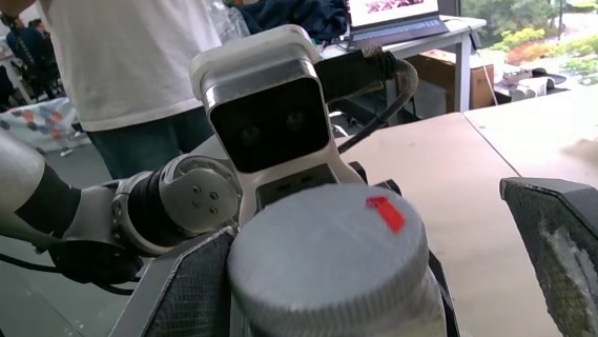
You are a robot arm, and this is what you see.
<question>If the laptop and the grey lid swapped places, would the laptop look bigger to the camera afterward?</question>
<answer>yes</answer>
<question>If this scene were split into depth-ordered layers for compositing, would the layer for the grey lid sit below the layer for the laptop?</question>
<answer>no</answer>
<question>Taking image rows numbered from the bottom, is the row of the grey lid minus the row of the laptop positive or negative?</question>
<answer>negative</answer>
